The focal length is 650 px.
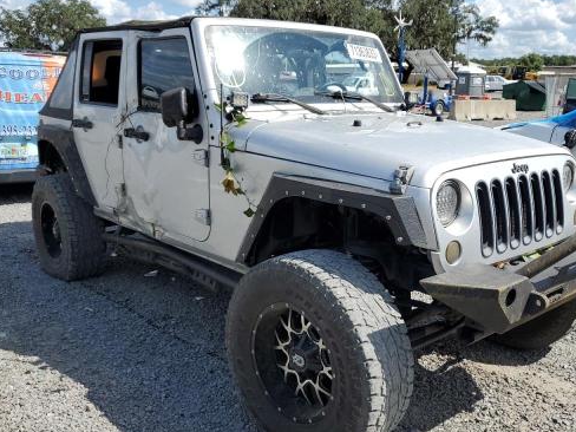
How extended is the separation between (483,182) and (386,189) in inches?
19.0

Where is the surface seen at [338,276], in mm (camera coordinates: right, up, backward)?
(222, -268, -2837)

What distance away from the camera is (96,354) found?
13.9ft

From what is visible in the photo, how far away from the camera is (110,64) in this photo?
4.98m

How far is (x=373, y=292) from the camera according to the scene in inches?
112

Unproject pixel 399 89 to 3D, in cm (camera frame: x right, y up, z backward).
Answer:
(83, 94, -478)

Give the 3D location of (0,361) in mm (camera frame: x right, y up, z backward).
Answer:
(-1816, -922, -4157)

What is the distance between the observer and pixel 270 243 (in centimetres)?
368

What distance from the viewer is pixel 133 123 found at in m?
4.50

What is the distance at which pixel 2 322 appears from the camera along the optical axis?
481 centimetres

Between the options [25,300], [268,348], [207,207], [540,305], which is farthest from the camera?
[25,300]

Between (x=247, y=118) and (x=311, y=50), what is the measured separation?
3.00ft

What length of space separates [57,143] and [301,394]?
11.4 feet

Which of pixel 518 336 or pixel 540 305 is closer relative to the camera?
pixel 540 305

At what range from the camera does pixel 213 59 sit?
3845mm

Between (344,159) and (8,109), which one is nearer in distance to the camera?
(344,159)

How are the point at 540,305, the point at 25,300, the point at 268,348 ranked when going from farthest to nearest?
the point at 25,300 > the point at 268,348 > the point at 540,305

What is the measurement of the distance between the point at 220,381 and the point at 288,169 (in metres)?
1.40

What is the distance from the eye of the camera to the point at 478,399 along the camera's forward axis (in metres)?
3.63

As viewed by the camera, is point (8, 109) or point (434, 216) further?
point (8, 109)

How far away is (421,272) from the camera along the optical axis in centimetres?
322

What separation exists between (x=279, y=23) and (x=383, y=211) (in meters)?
2.05

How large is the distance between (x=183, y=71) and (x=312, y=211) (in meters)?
1.25
